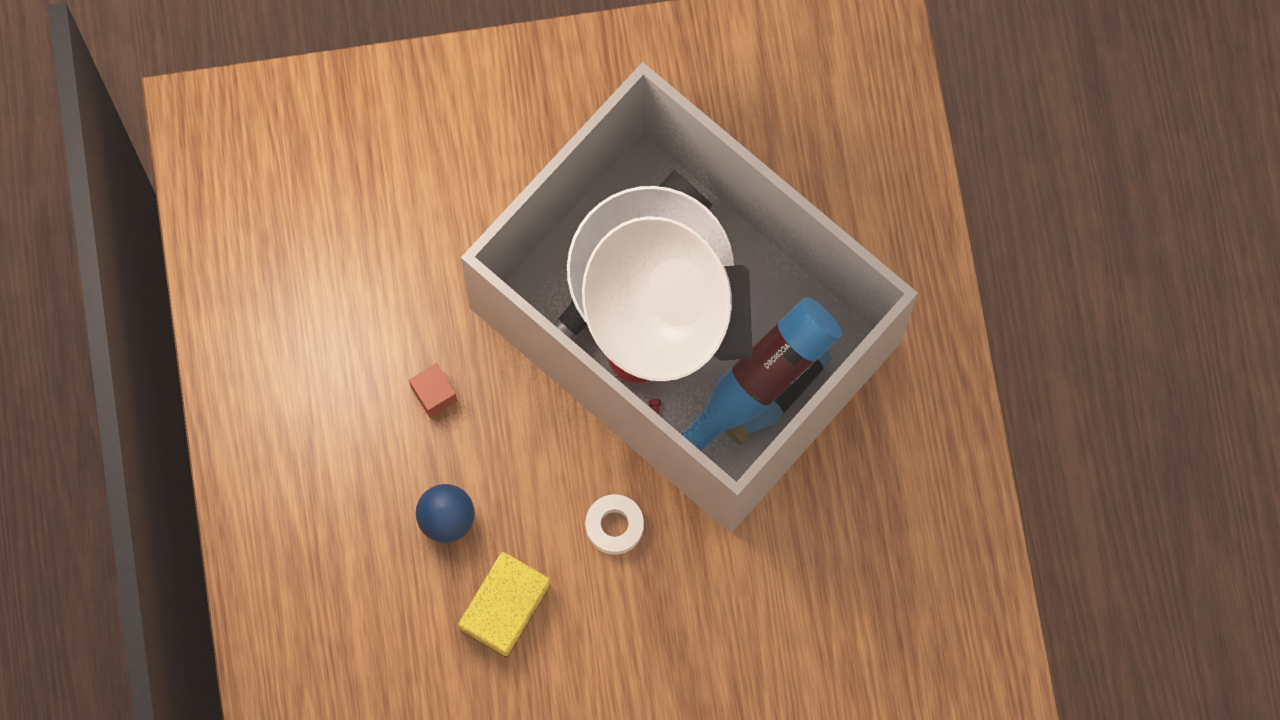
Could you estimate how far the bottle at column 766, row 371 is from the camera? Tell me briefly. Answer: Looks like 3.76 meters.
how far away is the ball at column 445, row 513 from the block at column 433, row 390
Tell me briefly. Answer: Best guess: 0.15 meters.
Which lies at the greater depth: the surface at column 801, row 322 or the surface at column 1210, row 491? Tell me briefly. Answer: The surface at column 1210, row 491 sits farther back.
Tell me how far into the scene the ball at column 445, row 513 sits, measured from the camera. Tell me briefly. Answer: The depth is 3.79 meters.
